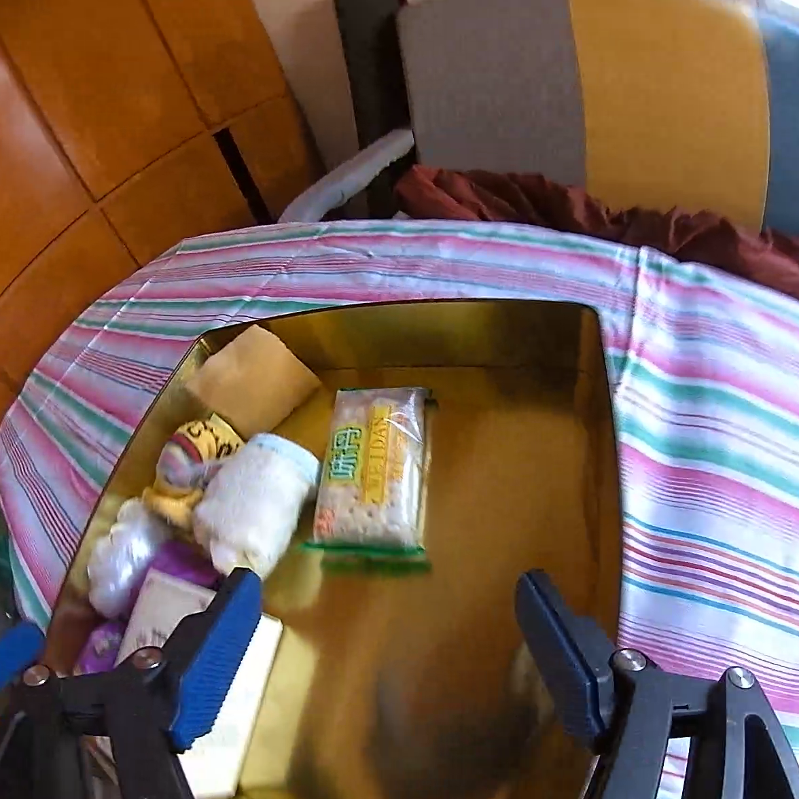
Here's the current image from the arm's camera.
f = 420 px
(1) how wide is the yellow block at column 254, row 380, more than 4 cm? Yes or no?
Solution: yes
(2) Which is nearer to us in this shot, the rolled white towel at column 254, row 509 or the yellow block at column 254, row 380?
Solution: The rolled white towel, I think.
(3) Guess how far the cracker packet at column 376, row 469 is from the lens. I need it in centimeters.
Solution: I'd estimate 20.9 cm.
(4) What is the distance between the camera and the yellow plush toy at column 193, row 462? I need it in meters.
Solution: 0.218 m, roughly.
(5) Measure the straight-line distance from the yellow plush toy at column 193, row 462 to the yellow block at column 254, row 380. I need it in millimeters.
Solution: Roughly 64 mm in a straight line.
